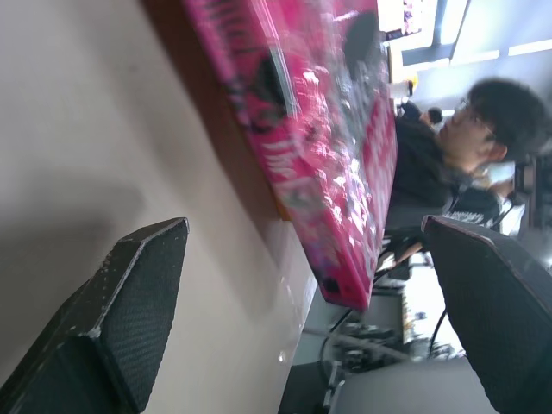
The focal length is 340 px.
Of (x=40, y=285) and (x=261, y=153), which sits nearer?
(x=40, y=285)

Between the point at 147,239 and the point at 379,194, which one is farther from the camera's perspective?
the point at 379,194

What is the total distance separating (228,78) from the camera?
0.118 metres

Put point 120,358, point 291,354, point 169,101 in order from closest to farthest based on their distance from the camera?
point 120,358
point 169,101
point 291,354

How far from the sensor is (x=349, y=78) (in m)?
0.171

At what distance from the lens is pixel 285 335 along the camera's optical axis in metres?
0.223

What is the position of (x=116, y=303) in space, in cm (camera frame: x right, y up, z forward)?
(-2.8, -1.7, 6.0)

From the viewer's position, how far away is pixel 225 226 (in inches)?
5.73

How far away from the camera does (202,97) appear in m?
0.127

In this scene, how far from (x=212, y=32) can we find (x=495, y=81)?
1072 millimetres

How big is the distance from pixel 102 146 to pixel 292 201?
0.084m

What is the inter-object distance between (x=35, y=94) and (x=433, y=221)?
104 mm

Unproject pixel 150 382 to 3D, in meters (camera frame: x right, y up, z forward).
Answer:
(-0.027, -0.037, 0.072)

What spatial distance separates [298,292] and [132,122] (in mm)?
188

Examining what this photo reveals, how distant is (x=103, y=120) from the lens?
0.287 feet

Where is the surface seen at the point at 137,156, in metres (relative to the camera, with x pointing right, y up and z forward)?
(-0.040, 0.015, 0.099)

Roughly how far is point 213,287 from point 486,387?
9.5 centimetres

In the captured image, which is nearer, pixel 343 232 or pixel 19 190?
pixel 19 190

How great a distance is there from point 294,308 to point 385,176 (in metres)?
0.119

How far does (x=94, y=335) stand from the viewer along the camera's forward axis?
0.180 ft

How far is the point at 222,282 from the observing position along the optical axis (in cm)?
14.4

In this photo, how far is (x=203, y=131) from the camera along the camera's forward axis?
0.421ft

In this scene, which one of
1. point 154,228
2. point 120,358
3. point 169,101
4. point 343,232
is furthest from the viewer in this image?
point 343,232
